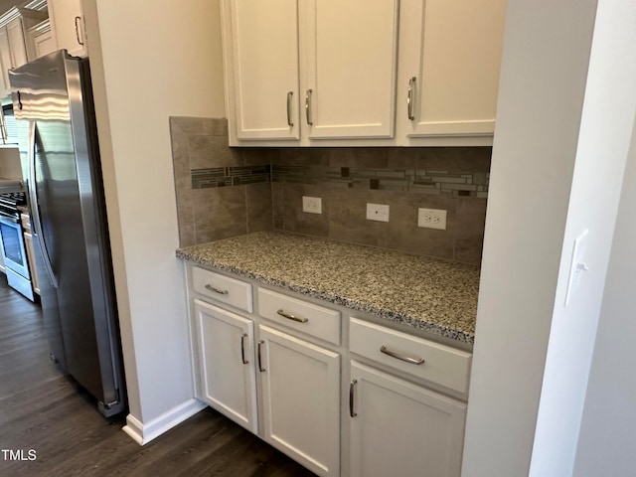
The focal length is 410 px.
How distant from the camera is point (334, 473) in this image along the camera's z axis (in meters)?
1.58

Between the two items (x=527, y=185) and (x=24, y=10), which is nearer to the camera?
(x=527, y=185)

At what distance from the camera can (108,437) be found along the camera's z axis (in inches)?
78.8

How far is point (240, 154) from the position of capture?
2199 mm

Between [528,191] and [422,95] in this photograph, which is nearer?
[528,191]

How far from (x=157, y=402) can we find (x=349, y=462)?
1.02m

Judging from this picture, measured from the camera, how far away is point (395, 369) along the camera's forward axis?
131 centimetres

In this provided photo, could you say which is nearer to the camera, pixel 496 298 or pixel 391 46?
pixel 496 298

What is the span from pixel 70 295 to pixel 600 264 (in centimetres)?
227

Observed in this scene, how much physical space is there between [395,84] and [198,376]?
1.66m

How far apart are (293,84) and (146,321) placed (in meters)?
1.26

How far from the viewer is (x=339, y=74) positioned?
1.62 meters

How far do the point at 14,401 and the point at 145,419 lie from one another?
0.89 meters

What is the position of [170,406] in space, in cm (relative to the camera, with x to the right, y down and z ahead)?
(-74, 85, 208)

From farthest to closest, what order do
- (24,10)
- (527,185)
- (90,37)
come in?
(24,10) → (90,37) → (527,185)

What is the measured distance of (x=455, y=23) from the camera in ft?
4.32

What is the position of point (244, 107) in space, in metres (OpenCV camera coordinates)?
(-0.35, -0.63, 1.99)

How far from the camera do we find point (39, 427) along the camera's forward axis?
6.78 ft

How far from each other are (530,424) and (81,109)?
1.94m

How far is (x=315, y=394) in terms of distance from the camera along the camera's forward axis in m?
1.57

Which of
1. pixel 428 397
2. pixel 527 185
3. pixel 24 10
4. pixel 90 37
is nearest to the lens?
pixel 527 185

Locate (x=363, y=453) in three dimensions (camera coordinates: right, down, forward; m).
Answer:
(0.16, 0.77, 1.47)

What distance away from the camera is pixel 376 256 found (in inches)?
72.9
